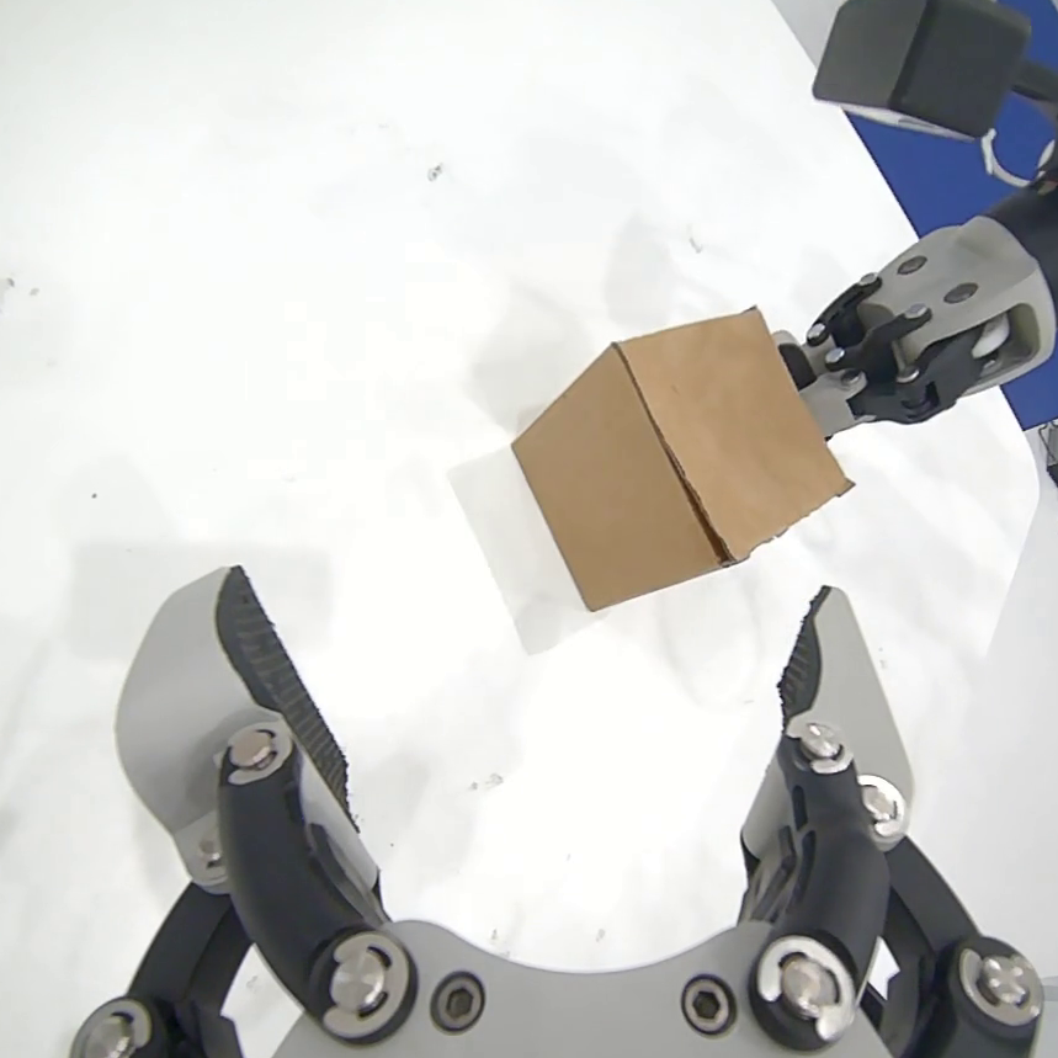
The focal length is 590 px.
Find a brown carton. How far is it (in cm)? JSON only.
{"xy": [681, 448], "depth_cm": 19.9}
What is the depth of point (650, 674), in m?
0.27
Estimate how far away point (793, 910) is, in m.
0.07
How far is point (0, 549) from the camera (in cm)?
15.6
